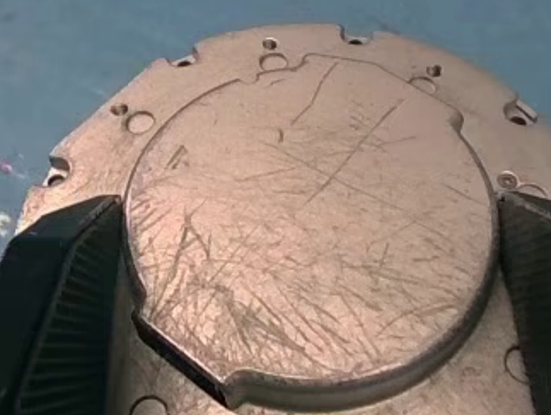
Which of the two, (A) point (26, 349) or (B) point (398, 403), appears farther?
(B) point (398, 403)

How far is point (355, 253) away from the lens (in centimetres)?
9.7

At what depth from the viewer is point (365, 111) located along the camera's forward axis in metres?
0.112

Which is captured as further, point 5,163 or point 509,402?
point 5,163

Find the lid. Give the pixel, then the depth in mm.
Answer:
(311,245), 98 mm

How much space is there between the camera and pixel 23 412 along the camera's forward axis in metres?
0.065

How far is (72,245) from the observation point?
0.271ft

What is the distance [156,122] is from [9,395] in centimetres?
6.4

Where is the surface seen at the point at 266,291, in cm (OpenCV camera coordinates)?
(-0.1, 1.1, 9.4)

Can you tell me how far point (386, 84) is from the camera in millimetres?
116

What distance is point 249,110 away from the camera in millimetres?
113

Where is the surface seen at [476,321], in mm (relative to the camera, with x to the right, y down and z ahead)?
(28, 16, 97)

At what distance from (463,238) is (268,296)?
1.15 inches

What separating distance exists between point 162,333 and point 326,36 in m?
0.067

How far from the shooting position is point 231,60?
125 millimetres

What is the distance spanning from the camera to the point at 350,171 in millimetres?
105

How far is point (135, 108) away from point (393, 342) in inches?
2.40
